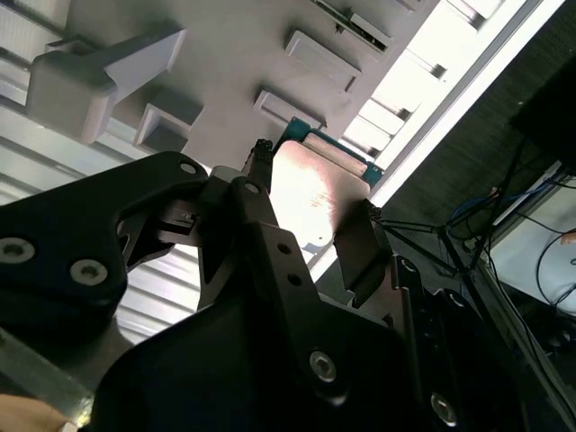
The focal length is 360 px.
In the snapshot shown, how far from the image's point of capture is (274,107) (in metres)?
0.272

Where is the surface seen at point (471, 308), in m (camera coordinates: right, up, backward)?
(0.056, -0.029, -0.108)

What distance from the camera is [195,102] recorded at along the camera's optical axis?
0.283 metres

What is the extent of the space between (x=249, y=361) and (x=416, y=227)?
1.312 m

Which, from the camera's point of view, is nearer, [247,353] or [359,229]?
[247,353]

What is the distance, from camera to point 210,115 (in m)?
0.289

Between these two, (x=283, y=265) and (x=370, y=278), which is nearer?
(x=283, y=265)

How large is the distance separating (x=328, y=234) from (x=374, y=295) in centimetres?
4.7

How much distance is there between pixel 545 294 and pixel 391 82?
151.2cm

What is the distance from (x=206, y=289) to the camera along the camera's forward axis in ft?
0.335

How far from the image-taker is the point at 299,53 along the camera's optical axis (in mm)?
248

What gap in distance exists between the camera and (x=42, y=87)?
0.141m

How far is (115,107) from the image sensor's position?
0.289 metres

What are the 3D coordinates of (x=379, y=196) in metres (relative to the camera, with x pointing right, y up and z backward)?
(0.087, 0.016, -0.334)

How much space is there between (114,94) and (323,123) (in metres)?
0.168

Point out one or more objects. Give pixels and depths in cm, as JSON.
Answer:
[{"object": "grey fixture", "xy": [226, 54], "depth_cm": 26.2}, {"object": "cpu", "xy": [317, 189], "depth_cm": 14.4}]

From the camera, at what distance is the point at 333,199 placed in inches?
5.80

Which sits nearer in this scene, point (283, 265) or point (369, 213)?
point (283, 265)
